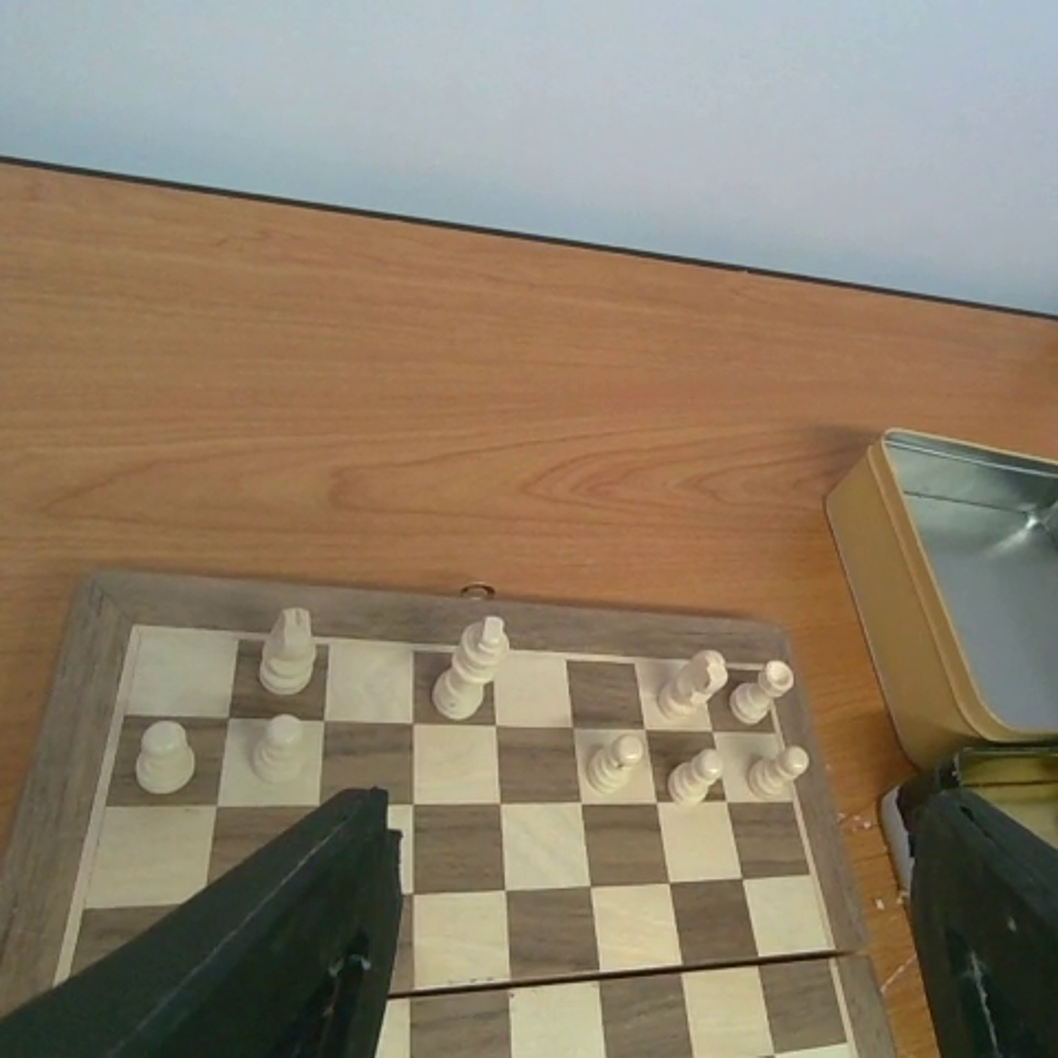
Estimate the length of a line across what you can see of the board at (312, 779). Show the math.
Physical size ≈ 28.6 cm
Edge pixels: (21, 802), (815, 740)
Size in pixels = √((815 - 21)² + (802 - 740)²) = 796 px
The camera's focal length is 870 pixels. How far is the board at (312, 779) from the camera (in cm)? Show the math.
Distance = focal length · physical size / size in pixels = 870 · 28.6 / 796 = 31.3 cm
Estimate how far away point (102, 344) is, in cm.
38.1
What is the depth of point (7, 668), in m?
0.291
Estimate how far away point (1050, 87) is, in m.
0.610
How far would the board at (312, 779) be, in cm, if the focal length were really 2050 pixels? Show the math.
Distance = focal length · physical size / size in pixels = 2050 · 28.6 / 796 = 73.7 cm
